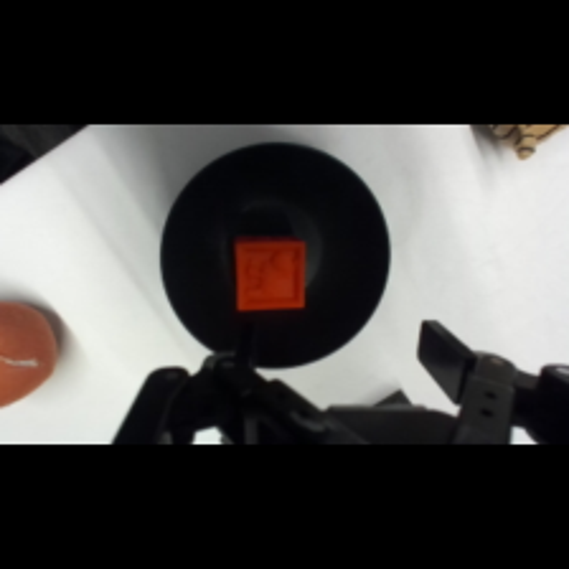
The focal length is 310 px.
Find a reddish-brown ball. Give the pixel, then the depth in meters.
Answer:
(26, 354), 0.249 meters

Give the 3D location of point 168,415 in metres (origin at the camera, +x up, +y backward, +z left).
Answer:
(-0.036, -0.086, 0.033)

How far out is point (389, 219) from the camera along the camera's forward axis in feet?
0.960

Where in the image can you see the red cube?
(270, 278)

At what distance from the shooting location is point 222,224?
0.278 meters

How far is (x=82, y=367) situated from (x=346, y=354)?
0.270 m

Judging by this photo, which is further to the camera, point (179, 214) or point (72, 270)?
point (72, 270)

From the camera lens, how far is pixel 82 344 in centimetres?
30.4

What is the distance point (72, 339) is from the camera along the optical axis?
0.302 metres

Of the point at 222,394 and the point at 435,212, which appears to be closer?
the point at 222,394

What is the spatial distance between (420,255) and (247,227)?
0.561ft

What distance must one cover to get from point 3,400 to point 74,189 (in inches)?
7.25

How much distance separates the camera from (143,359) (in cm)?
31.2

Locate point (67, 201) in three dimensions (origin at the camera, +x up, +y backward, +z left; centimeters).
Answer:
(7.6, -26.9, 19.1)

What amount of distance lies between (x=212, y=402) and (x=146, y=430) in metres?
0.026

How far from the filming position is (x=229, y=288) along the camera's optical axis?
29.4cm

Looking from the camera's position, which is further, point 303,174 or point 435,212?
point 435,212

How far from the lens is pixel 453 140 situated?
0.913ft

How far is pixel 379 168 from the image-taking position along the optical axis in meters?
0.280

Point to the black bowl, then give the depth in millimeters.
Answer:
[204, 217], 258 millimeters
